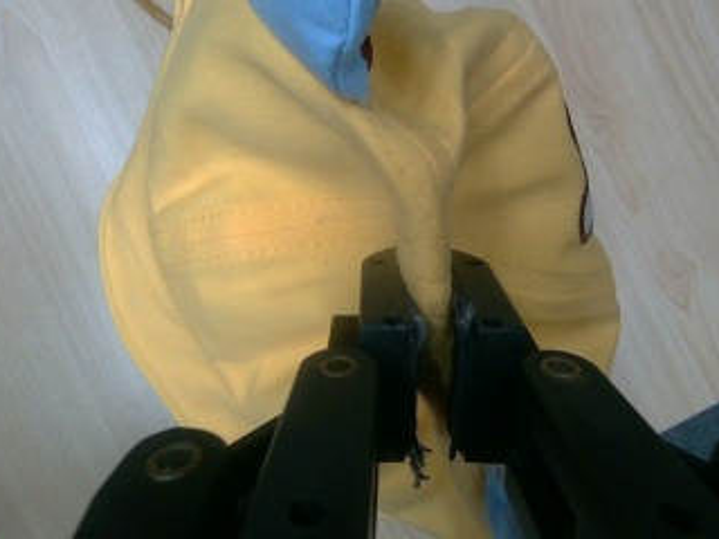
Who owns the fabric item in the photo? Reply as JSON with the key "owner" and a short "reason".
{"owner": null, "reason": "The photo can't show who owns it."}
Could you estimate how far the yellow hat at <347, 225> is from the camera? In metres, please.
It's roughly 0.129 m from the lens.
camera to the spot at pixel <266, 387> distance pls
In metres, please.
It's roughly 0.140 m from the lens.
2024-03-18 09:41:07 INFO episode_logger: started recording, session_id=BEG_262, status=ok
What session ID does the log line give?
The session ID in the log line is BEG_262.
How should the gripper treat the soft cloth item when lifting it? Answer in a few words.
Pinch a fold and lift gently.
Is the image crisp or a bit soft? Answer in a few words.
A bit soft and grainy.
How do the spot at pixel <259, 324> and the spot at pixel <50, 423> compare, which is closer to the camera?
The spot at pixel <259, 324>, it seems.
